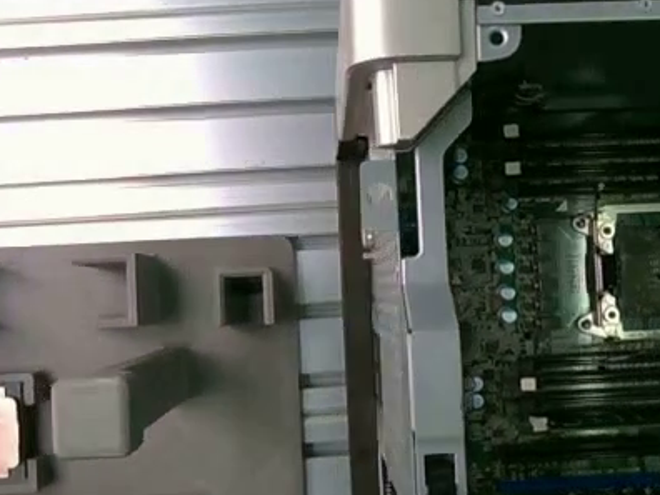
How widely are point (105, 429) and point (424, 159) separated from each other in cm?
14.7

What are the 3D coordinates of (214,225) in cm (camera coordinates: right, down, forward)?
(-6.7, -1.2, 38.4)

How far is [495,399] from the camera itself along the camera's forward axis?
0.36m

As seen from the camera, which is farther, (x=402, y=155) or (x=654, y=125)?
(x=654, y=125)

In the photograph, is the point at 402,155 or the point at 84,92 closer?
the point at 402,155

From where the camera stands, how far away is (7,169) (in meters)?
0.39

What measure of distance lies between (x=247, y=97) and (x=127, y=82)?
2.77 inches

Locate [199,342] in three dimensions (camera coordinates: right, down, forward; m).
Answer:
(-0.074, 0.054, 0.373)

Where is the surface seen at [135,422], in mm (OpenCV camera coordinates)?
(-72, 65, 242)

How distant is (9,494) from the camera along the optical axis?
365 millimetres

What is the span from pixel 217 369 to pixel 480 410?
0.15m

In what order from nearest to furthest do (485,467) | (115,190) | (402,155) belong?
1. (402,155)
2. (485,467)
3. (115,190)

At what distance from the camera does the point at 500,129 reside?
0.36 meters

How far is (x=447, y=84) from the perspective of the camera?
0.22 meters

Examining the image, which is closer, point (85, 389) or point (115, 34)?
point (85, 389)

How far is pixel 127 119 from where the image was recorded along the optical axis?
15.26 inches

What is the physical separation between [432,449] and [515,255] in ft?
0.59

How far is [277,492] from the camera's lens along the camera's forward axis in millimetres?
368

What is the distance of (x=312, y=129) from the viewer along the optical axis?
1.272 feet

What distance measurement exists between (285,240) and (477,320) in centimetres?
11.6

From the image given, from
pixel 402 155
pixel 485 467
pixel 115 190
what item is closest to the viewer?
pixel 402 155

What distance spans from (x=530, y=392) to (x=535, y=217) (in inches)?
3.78

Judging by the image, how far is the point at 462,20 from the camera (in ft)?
0.72
